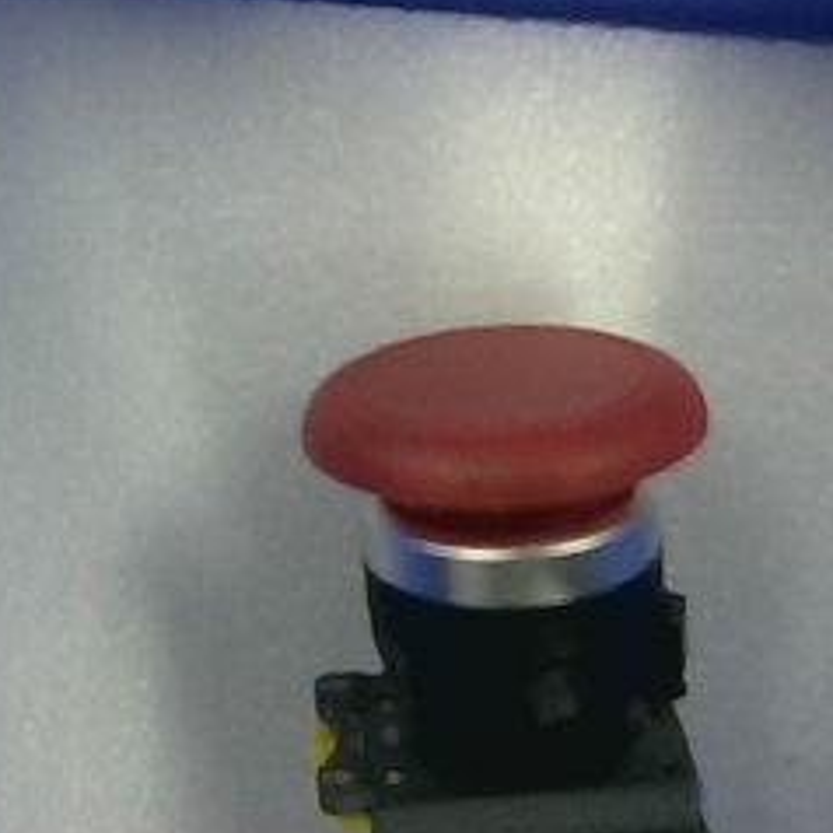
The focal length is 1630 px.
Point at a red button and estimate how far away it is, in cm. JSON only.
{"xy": [495, 432], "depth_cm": 14.9}
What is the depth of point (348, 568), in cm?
18.3
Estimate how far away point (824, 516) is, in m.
0.184
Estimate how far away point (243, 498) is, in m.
0.181
